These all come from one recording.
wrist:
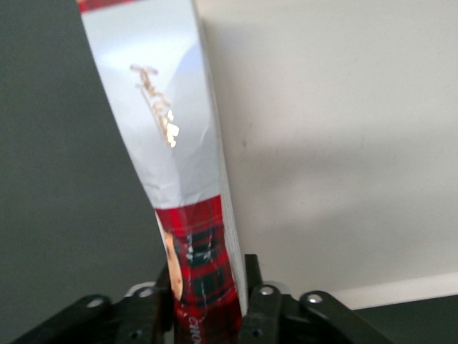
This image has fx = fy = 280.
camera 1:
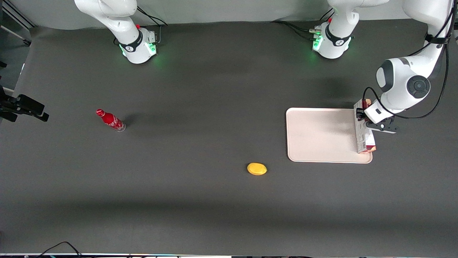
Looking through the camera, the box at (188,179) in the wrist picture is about 0.09 m away.
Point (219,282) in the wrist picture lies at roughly 0.11 m from the camera.
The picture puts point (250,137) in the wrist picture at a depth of 0.18 m.
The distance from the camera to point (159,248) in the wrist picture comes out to 0.20 m.
